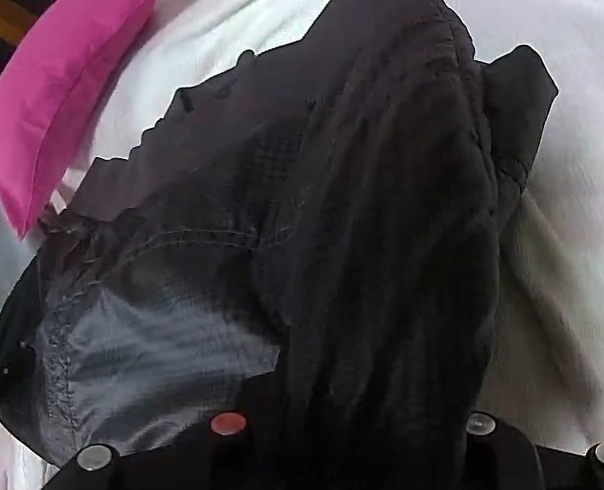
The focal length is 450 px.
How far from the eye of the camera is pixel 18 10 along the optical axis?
0.71 meters

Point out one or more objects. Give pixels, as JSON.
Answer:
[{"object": "black garment", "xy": [339, 219]}]

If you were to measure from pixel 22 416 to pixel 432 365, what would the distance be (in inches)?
15.95

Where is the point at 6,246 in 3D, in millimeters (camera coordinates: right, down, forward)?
(-530, 11, 678)

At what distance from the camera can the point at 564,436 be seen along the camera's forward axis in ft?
0.46

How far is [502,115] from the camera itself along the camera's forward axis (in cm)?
15.6

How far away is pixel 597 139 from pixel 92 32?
1.709ft

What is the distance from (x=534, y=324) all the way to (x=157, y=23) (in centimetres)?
55.3

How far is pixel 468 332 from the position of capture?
89 mm

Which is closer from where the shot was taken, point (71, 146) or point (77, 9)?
point (77, 9)

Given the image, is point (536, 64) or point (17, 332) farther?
point (17, 332)

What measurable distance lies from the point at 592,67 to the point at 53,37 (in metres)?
0.59

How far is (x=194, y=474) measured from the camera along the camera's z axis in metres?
0.07

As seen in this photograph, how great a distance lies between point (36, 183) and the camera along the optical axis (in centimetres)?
52.9

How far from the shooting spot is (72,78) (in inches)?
18.46

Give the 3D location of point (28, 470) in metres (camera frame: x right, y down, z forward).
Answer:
(-0.407, 0.334, 0.507)

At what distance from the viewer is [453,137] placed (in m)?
0.11

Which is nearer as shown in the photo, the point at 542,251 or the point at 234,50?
the point at 542,251
